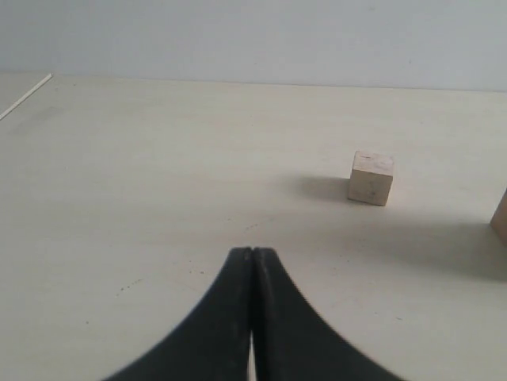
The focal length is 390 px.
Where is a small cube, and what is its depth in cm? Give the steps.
Location: (370, 182)
Edges: (367, 202), (376, 154)
Apparent size = sqrt((376 - 367)^2 + (202 - 154)^2) = 49 px
Real size ≈ 5.2 cm
Distance = focal length * real size / apparent size = 390 * 5.2 / 49 = 41.4 cm
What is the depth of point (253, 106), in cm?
59.5
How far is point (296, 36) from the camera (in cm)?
62.1
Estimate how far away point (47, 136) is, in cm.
51.3
